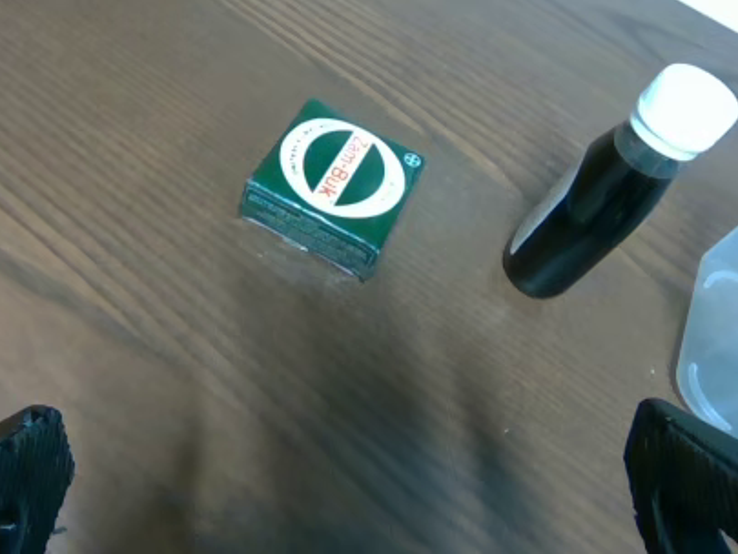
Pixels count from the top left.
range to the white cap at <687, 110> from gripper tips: 17.9 centimetres
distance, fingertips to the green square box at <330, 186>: 16.2 centimetres
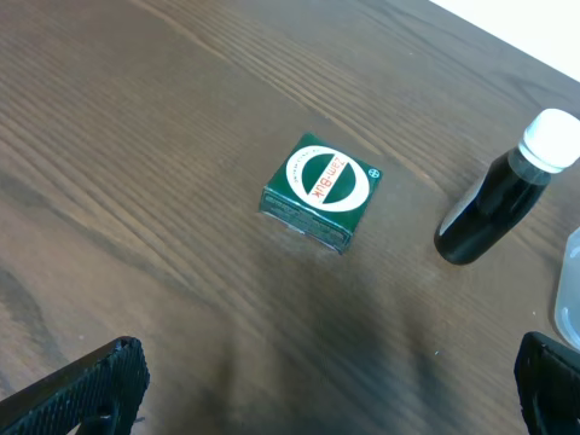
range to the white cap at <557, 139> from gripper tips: 17.9 centimetres
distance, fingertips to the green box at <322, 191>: 16.2 centimetres
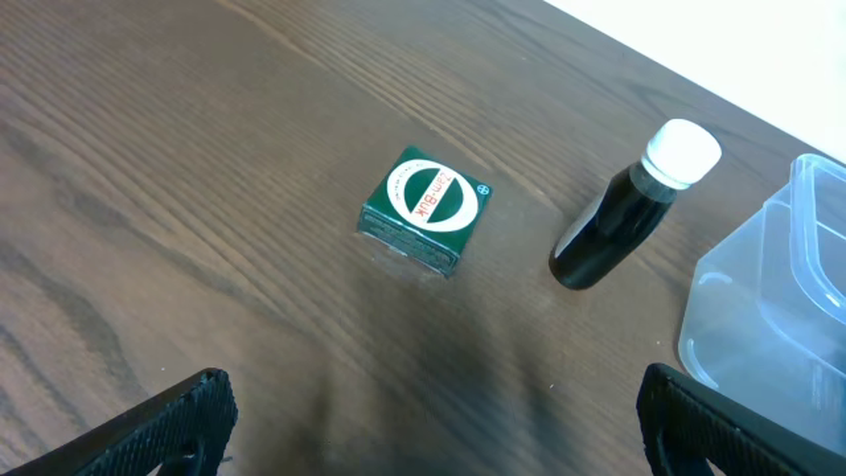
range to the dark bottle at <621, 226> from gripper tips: 18.0 centimetres
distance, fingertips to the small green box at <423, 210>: 16.1 centimetres
